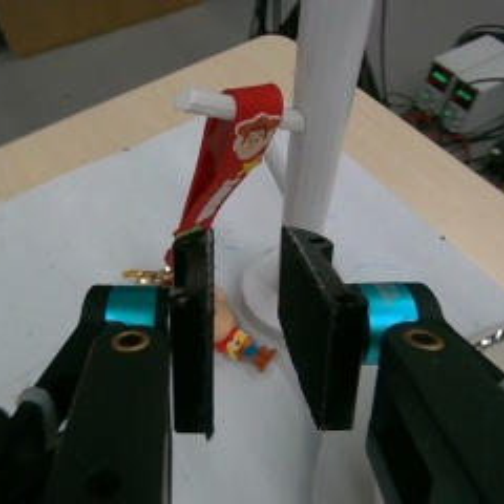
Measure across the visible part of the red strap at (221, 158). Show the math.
Physical size ~ 1.8 cm
Edge pixels: (200, 147), (247, 172)
Size in pixels = sqrt((247 - 200)**2 + (172 - 147)**2) = 53 px
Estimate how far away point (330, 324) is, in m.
0.076
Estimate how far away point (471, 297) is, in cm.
26.0
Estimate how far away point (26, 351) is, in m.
0.266
